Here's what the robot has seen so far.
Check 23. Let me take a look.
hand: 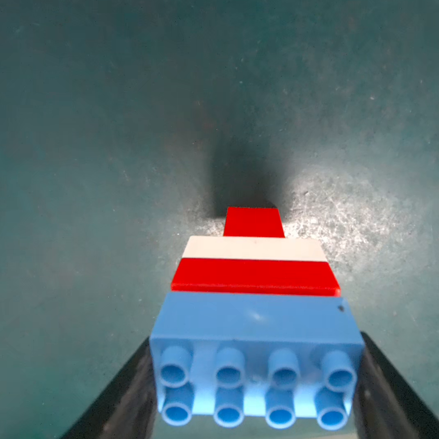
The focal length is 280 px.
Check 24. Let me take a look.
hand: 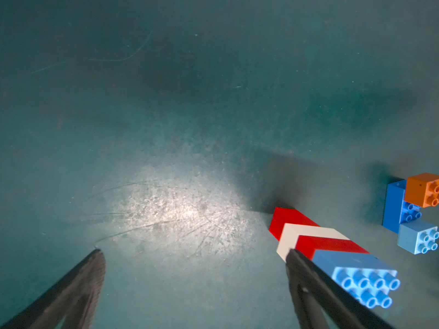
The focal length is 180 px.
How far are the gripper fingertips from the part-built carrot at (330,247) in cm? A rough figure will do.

13 cm

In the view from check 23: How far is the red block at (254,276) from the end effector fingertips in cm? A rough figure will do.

3 cm

